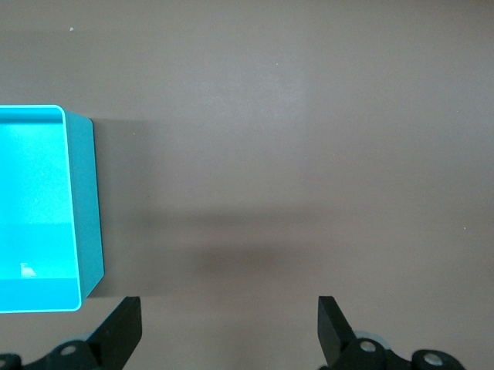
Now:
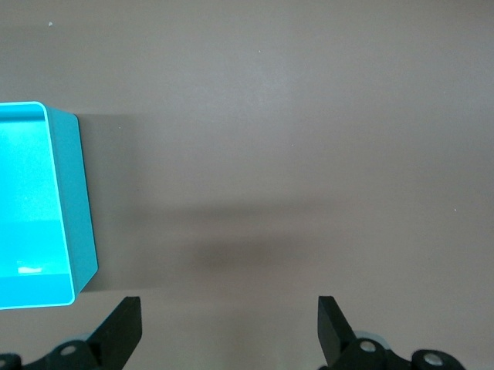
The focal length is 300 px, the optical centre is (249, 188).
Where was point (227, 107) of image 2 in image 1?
[242, 117]
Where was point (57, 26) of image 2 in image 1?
[77, 31]
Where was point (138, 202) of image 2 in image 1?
[148, 208]
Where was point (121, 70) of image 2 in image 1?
[138, 77]
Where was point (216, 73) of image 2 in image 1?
[232, 84]
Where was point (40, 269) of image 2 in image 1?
[46, 272]
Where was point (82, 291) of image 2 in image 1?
[88, 297]
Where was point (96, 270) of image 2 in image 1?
[103, 275]
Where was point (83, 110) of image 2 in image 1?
[98, 115]
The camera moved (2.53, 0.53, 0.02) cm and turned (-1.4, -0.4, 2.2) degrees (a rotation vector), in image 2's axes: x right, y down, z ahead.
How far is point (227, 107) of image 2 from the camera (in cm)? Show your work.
Match in image 1: (242, 117)
Lens distortion: small
Without the rotation = (242, 117) rotated by (1.4, 0.4, -2.2) degrees = (241, 110)
Disparity in x = 241 - 227 = 14 px
Pixels from centre = 241 - 249 = -8 px
Depth = (focal length * move right - pixels from centre * move ahead) / disparity = (300 * 2.53 - (-8) * 0.02) / 14 = (759 - (-0.16)) / 14 = 759.16 / 14 = 54.2 cm
